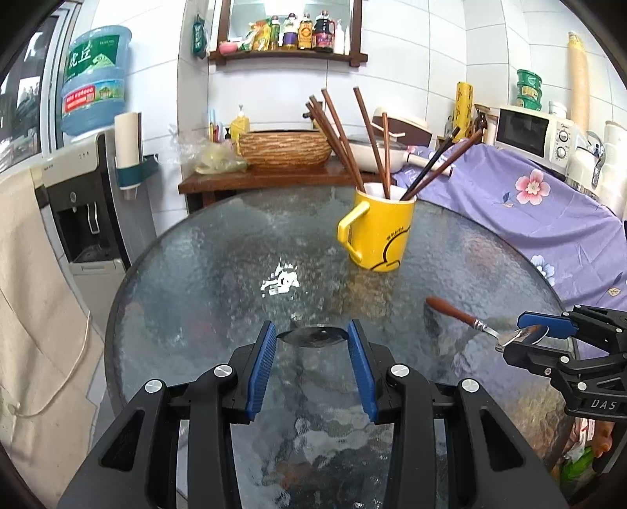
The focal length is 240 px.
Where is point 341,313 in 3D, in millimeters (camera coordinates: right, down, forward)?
(31, 55, 266)

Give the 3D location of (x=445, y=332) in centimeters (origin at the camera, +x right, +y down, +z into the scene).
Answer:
(15.2, 7.9, 24.0)

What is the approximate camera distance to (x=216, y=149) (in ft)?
2.51

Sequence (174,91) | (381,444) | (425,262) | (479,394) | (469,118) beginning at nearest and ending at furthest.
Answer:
(479,394)
(381,444)
(425,262)
(174,91)
(469,118)

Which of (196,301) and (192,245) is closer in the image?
(196,301)

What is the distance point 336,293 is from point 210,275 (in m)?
0.17

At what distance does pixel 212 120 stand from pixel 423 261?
116.4cm

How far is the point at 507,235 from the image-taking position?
611mm

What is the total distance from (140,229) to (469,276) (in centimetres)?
99.6

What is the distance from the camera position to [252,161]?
817 millimetres

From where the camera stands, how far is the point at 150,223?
0.81m

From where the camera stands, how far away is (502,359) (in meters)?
0.20

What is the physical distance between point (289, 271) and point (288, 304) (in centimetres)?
6.4

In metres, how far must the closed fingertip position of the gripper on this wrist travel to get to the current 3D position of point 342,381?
0.10

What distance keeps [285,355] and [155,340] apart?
14.5 centimetres

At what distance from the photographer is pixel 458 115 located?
951 millimetres

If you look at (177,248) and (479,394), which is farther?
(177,248)

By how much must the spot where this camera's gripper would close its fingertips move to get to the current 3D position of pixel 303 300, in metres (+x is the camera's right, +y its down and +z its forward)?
(-0.011, 0.009, 0.150)

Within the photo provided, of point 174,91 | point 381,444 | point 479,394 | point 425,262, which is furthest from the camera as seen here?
point 174,91

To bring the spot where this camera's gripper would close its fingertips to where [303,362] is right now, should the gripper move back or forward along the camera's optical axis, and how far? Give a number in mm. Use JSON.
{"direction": "forward", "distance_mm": 80}

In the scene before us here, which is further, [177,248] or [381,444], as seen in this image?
[177,248]

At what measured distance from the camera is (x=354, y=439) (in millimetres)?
148

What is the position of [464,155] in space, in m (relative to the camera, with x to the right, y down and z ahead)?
(0.757, -0.542, 0.942)

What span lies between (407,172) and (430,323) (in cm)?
78.0

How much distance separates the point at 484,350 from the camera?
21.2 centimetres

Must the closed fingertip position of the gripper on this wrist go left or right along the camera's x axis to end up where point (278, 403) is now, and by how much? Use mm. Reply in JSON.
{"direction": "left", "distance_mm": 29}

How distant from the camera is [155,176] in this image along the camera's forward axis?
0.74 m
